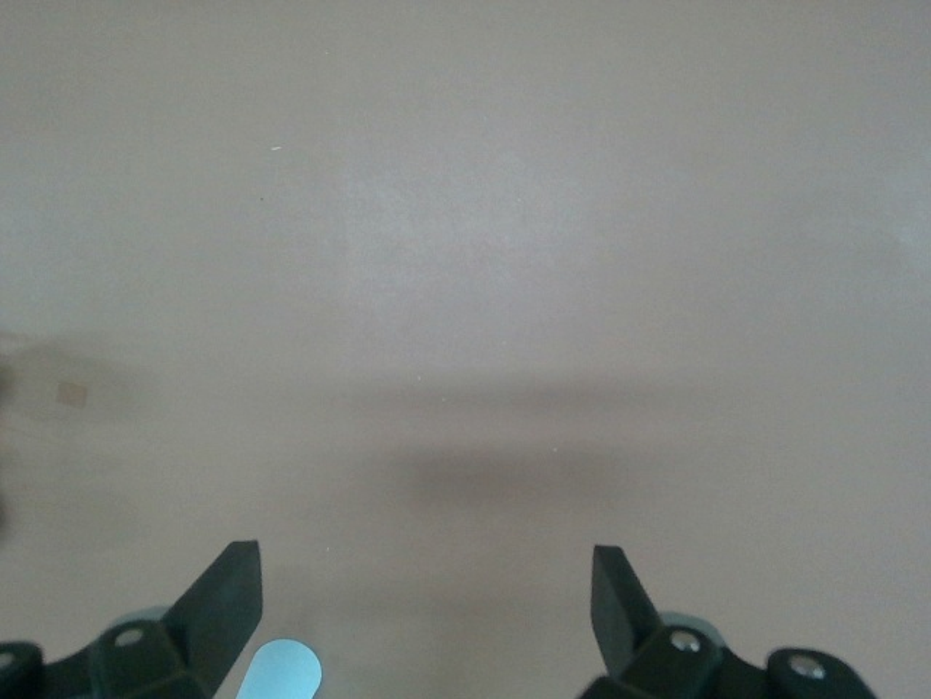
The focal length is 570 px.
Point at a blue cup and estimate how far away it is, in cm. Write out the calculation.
Position in the image: (280, 673)
Opposite edges: (248, 669), (322, 669)
Apparent size = 322 − 248 = 74 px
Actual size ≈ 7.4 cm
Distance = focal length × actual size ÷ apparent size = 570 × 7.4 ÷ 74 = 57.0 cm
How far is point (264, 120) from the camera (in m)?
0.54
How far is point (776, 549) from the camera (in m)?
0.58
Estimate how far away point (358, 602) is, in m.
0.59
